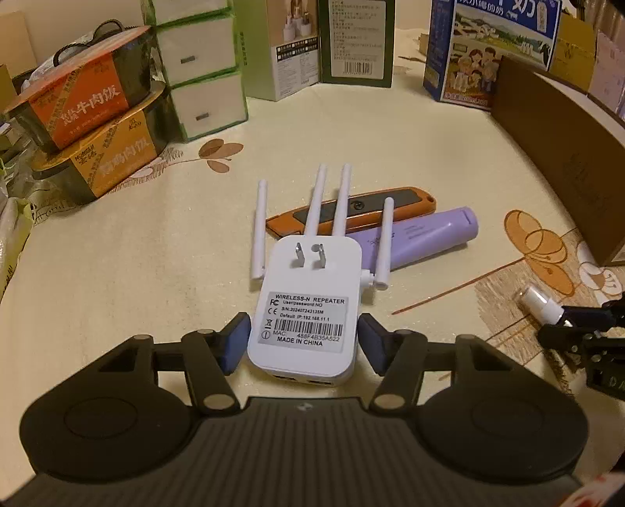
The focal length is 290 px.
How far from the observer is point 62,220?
28.0 cm

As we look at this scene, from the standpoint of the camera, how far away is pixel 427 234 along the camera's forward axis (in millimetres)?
205

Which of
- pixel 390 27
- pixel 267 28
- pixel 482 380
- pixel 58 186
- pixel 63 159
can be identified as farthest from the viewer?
pixel 390 27

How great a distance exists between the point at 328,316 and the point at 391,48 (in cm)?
47.2

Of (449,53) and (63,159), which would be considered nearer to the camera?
(63,159)

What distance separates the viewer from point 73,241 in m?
0.25

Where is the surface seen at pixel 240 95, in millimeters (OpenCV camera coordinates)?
(-86, -206, 350)

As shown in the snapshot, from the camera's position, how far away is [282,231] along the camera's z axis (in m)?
0.23

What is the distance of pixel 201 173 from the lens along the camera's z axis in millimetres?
305

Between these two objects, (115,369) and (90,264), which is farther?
(90,264)

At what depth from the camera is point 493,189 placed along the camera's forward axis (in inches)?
10.63

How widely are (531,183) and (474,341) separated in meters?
0.32

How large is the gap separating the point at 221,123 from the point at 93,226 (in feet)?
0.71

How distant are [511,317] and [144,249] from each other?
1.029ft

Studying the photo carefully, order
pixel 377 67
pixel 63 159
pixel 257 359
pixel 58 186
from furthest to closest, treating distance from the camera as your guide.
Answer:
pixel 377 67, pixel 58 186, pixel 63 159, pixel 257 359

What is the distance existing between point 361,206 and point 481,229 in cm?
11.8

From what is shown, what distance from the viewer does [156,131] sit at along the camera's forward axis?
0.32 m

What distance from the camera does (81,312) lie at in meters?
0.20

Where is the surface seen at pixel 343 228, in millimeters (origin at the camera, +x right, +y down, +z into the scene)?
(27, -13, 197)

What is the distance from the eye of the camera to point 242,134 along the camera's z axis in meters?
0.36

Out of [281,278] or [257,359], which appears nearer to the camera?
[257,359]

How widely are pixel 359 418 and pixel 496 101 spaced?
535 millimetres

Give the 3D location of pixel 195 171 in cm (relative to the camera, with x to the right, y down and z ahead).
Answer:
(-12.5, -8.7, 30.9)
